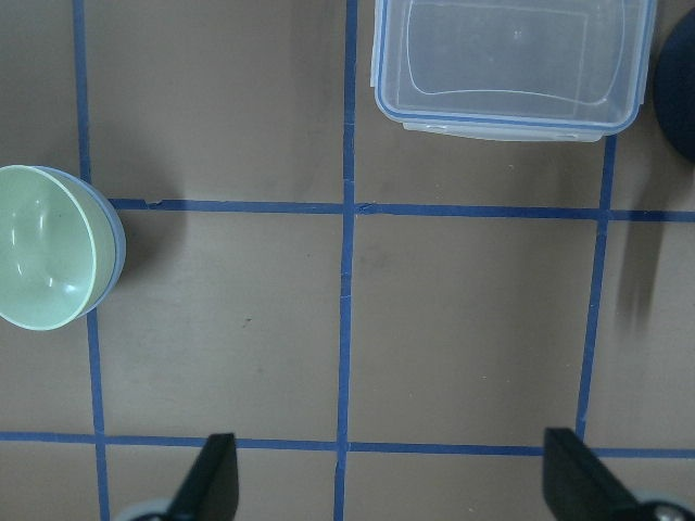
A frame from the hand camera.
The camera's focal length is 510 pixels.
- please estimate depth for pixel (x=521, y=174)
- 46.4 centimetres
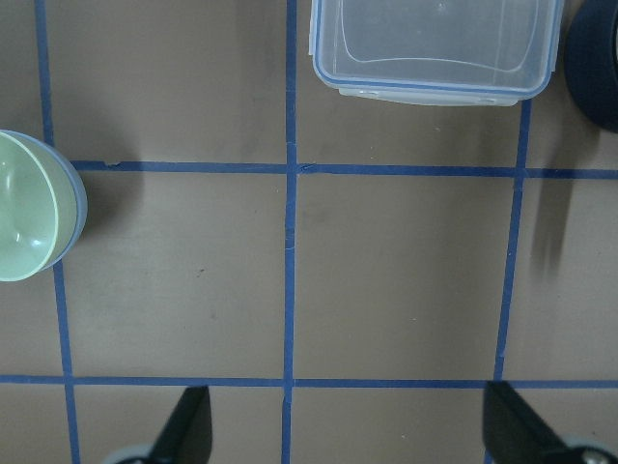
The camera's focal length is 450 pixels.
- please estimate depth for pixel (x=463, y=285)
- 48.7 centimetres
